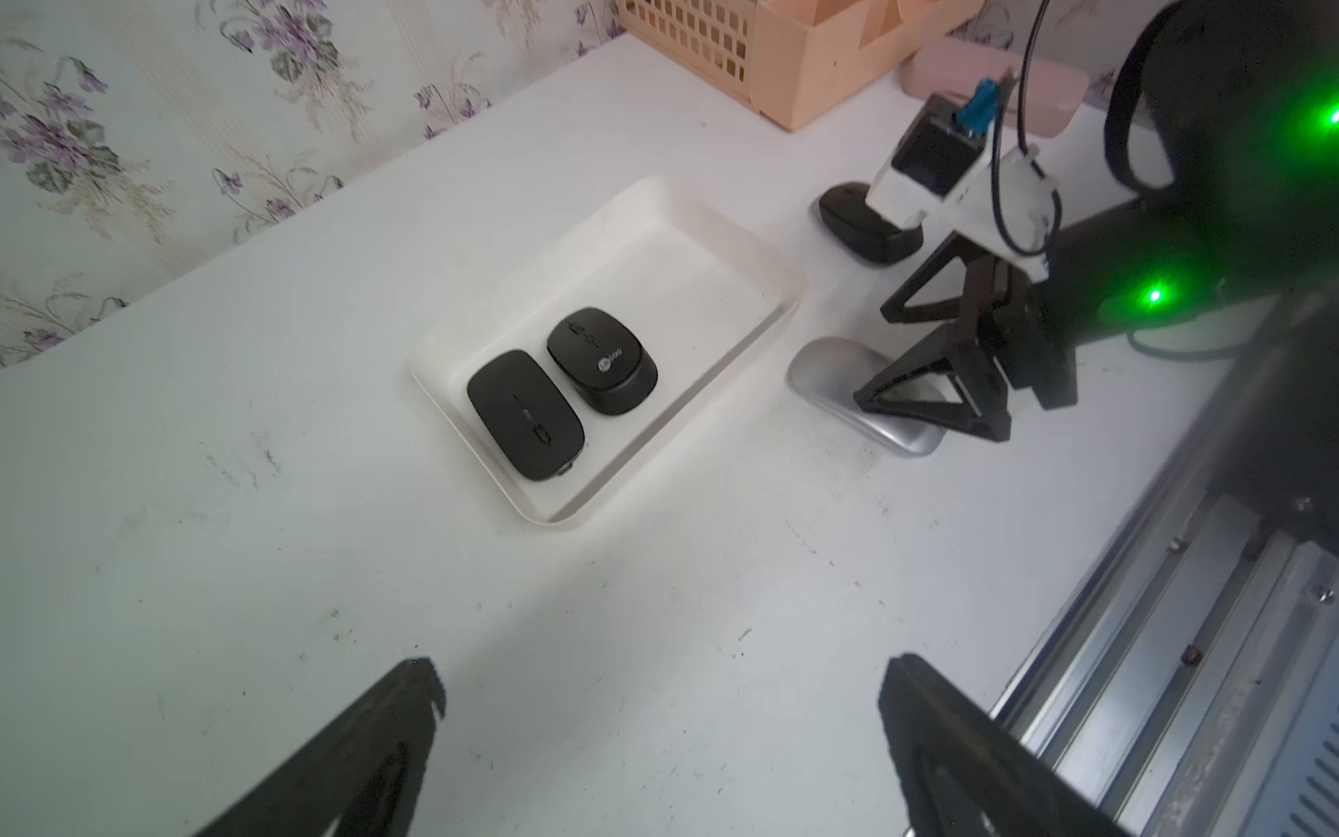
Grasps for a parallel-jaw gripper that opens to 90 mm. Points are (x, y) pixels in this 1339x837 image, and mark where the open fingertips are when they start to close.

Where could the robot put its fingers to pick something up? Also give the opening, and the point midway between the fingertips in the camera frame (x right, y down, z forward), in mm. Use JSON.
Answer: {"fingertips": [[552, 391], [651, 342]], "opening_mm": 87, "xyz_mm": [-48, -34, 374]}

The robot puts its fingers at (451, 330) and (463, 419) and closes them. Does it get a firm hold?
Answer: No

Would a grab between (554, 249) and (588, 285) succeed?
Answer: Yes

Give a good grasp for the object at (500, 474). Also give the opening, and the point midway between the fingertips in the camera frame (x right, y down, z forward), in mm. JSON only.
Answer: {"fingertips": [[407, 403], [504, 343]], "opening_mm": 87, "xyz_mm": [-168, -31, 383]}

